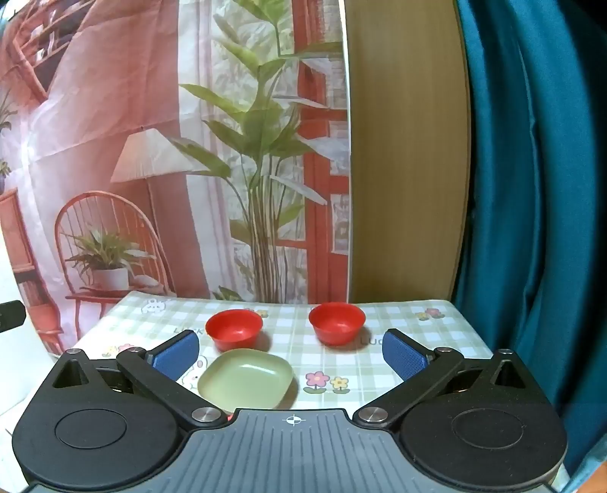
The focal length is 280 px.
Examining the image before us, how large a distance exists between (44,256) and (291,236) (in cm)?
85.6

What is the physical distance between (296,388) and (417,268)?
469 millimetres

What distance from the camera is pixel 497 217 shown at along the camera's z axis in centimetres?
52.8

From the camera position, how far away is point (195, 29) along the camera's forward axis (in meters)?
0.475

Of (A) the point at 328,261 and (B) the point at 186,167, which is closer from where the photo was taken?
(B) the point at 186,167

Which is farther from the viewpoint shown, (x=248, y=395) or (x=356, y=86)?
(x=356, y=86)

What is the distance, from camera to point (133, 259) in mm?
753

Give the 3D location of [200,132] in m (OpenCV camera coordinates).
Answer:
(-0.208, -0.310, 0.591)

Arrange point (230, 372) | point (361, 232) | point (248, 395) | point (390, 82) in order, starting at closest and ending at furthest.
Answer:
point (248, 395) < point (230, 372) < point (390, 82) < point (361, 232)

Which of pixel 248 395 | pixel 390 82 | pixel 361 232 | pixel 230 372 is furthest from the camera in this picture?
pixel 361 232

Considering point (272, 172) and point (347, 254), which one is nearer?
point (272, 172)

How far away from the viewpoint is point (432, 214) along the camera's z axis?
25.65 inches

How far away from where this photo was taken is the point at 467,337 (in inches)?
20.93

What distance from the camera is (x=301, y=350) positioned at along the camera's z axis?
0.551m

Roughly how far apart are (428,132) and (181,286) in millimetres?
792

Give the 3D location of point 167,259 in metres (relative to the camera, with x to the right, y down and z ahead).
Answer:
(-0.344, -0.016, 0.755)

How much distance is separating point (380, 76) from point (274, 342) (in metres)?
0.658

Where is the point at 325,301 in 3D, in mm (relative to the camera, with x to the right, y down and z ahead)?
(98, 98, 759)

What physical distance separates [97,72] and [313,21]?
1.882 ft

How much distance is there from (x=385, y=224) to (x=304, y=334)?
1.132ft

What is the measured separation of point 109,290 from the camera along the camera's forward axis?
2.645 feet

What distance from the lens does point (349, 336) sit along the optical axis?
53.6cm

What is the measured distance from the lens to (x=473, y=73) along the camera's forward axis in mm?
462
